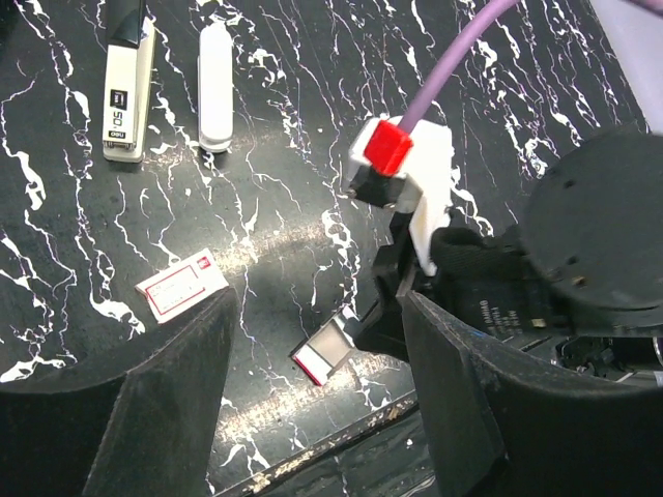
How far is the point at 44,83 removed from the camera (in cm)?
35.7

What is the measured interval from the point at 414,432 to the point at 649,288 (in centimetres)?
33.5

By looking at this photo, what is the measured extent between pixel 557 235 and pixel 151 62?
395 mm

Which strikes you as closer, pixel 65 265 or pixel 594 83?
pixel 65 265

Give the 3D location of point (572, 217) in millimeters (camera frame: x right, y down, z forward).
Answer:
(82, -11, 132)

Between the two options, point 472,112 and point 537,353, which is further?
point 472,112

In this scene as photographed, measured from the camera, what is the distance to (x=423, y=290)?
0.677 ft

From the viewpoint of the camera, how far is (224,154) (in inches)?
15.63

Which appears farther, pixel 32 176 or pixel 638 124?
pixel 638 124

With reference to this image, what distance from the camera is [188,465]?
105mm

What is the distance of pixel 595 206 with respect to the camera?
0.421 ft

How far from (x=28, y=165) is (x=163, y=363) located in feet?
1.135

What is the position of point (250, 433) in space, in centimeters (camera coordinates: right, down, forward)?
(-6.4, 15.8, 35.2)

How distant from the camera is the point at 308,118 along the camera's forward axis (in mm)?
435

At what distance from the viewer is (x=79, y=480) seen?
60 mm

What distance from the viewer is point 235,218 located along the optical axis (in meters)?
0.388

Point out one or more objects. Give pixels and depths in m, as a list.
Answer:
- small red-and-white box [181,286]: 0.348 m

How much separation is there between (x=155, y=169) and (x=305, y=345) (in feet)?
0.702
